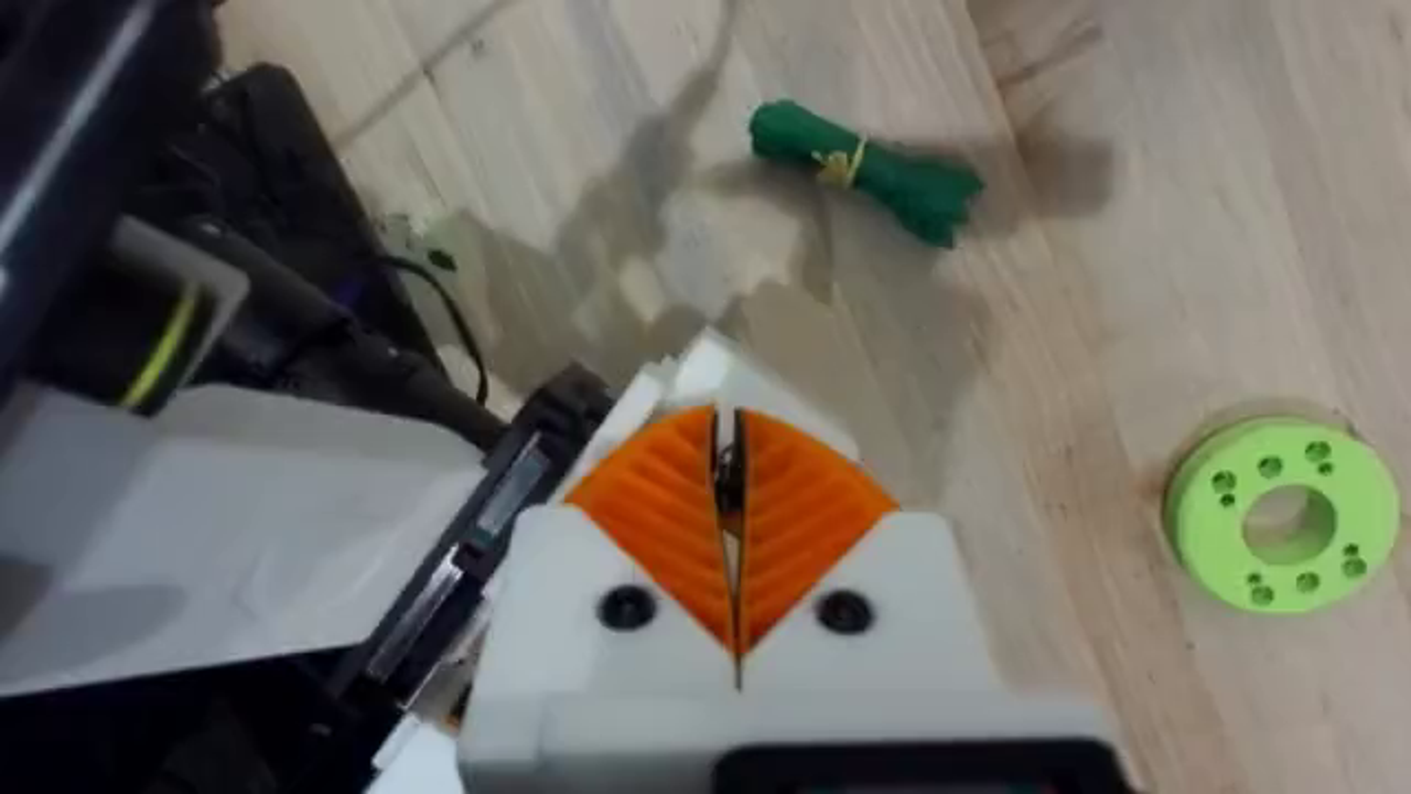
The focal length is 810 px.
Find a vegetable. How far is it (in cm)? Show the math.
Location: (865, 166)
Edge pixels: (761, 106), (968, 214)
Apparent span = √((968 − 761)² + (214 − 106)²) = 233 px
Physical span ≈ 9.6 cm
Distance from the camera = focal length × physical span / apparent span = 810 × 9.6 / 233 = 33.4 cm
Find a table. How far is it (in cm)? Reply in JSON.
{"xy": [1147, 245], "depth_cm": 34.7}
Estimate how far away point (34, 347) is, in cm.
10.0
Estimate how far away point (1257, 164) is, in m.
0.334
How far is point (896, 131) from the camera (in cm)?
34.9
